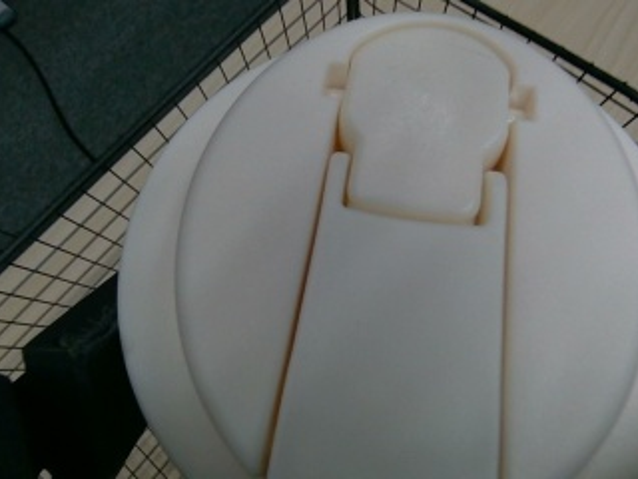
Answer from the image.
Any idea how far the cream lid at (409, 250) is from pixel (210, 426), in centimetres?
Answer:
3.7
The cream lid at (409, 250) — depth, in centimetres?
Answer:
6.0
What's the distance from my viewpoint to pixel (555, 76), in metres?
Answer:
0.070
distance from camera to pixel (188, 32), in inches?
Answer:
47.7
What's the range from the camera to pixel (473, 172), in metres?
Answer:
0.063
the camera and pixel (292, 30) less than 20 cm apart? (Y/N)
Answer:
N
